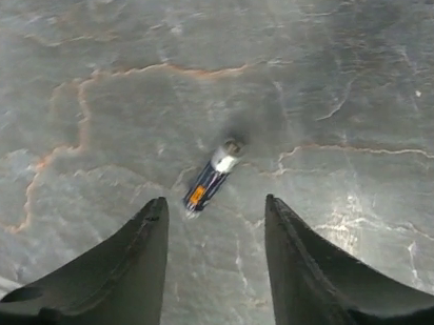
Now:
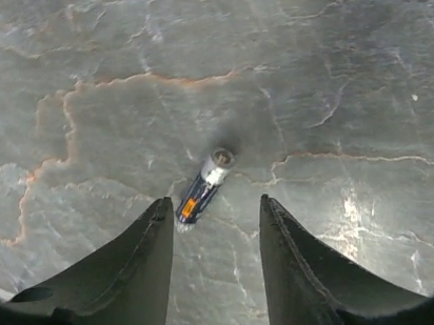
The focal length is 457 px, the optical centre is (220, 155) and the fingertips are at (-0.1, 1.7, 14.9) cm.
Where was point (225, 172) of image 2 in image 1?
[234, 160]
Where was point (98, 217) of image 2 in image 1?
[105, 204]
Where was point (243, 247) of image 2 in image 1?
[247, 236]
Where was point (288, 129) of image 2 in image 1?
[297, 121]
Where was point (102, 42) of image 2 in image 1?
[122, 33]
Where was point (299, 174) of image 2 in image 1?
[305, 164]
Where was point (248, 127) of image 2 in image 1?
[258, 118]
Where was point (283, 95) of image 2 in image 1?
[294, 88]
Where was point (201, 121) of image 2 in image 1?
[214, 111]
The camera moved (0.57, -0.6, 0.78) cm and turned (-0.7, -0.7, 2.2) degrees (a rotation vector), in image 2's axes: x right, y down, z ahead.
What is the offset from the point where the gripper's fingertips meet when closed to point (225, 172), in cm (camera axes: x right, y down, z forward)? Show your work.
In image 1: (234, 160)
Lens distortion: small
Without the rotation = (234, 160) rotated by (0.7, 0.7, -2.2) degrees = (240, 154)
Disparity in y = 154 - 172 = -18 px
Pixels from centre = 154 - 155 = -1 px
Depth = (focal length · move down - pixels from centre · move ahead) / disparity = (457 · (-0.6) - (-1) · 0.78) / (-18) = (-274.2 - (-0.78)) / (-18) = -273.42 / (-18) = 15.2 cm
Right of the camera = (x - centre x) · depth / focal length = (225 - 220) · 15.2 / 457 = 0.2 cm
Down from the camera = (y - centre y) · depth / focal length = (172 - 155) · 15.2 / 457 = 0.6 cm
From the fingertips = (right, down, depth) - fingertips = (0.2, 0.6, 15.2) - (-0.1, 1.7, 14.9) = (0.3, -1.1, 0.3) cm
Between the fingers? maybe
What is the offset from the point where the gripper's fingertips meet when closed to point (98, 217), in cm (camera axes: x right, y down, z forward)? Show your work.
In image 1: (105, 204)
Lens distortion: small
Without the rotation = (105, 204) rotated by (0.7, 0.7, -2.2) degrees = (113, 202)
Disparity in x = 113 - 98 = 15 px
Pixels from centre = 113 - 220 = -107 px
Depth = (focal length · move right - pixels from centre · move ahead) / disparity = (457 · 0.57 - (-107) · 0.78) / 15 = (260.49 - (-83.46)) / 15 = 343.95 / 15 = 22.9 cm
Right of the camera = (x - centre x) · depth / focal length = (98 - 220) · 22.9 / 457 = -6.1 cm
Down from the camera = (y - centre y) · depth / focal length = (217 - 155) · 22.9 / 457 = 3.1 cm
From the fingertips = (right, down, depth) - fingertips = (-6.1, 3.1, 22.9) - (-0.1, 1.7, 14.9) = (-6.0, 1.4, 8.0) cm
Between the fingers? no
